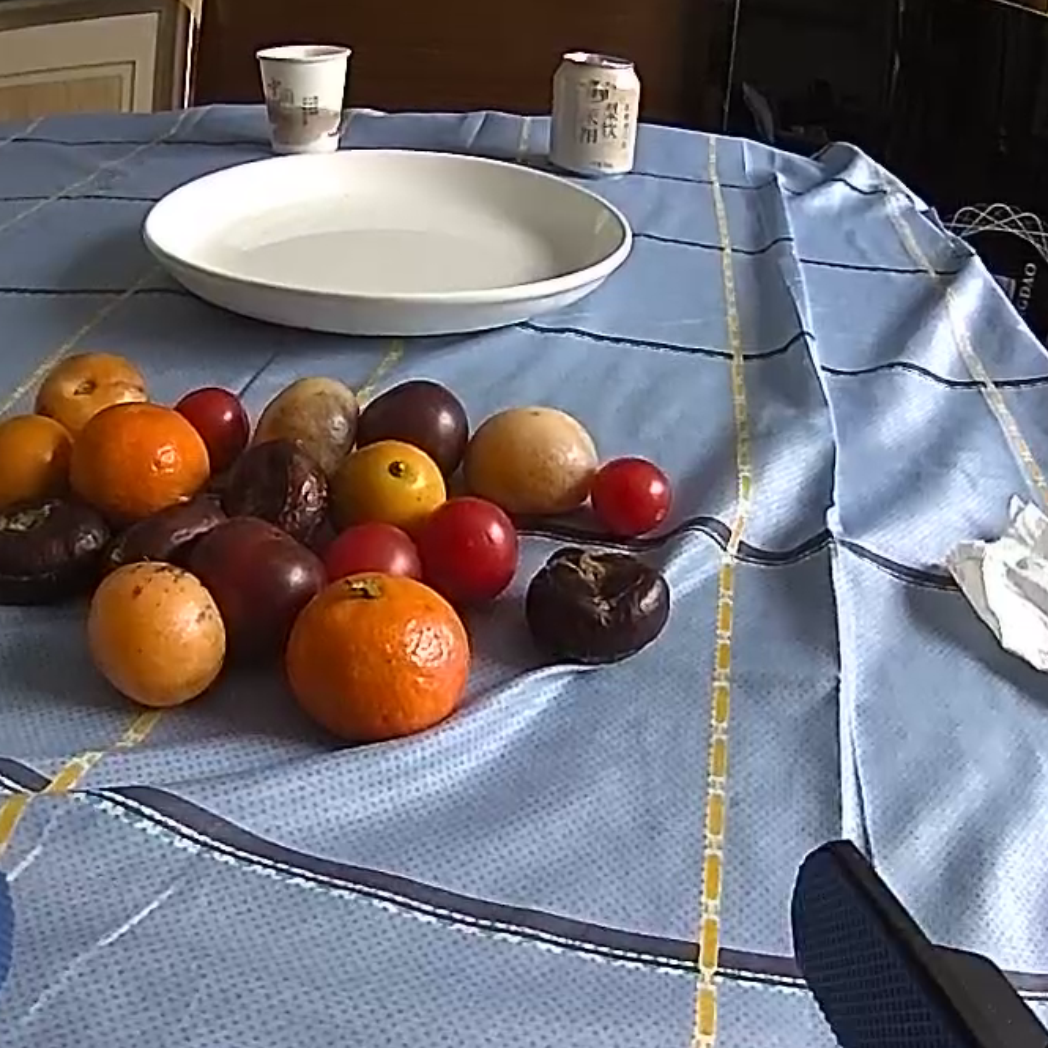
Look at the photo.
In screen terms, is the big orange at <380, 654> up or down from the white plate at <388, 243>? Down
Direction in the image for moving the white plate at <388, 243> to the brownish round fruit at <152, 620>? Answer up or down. Down
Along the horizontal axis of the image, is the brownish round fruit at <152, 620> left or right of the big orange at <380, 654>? Left
